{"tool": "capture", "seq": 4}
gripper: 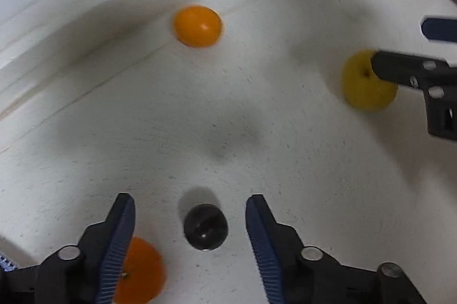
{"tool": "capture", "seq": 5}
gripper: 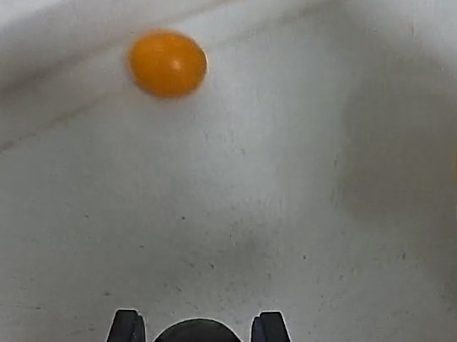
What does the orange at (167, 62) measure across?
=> Roughly 3.7 cm.
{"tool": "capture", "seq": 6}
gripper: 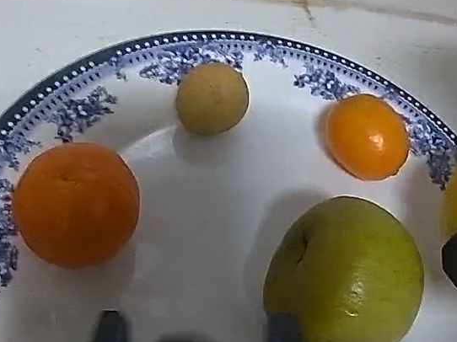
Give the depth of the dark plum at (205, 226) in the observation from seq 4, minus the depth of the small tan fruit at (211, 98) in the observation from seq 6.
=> -4.3 cm.
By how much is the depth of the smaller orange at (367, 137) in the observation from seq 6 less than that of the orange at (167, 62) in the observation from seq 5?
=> 4.4 cm.
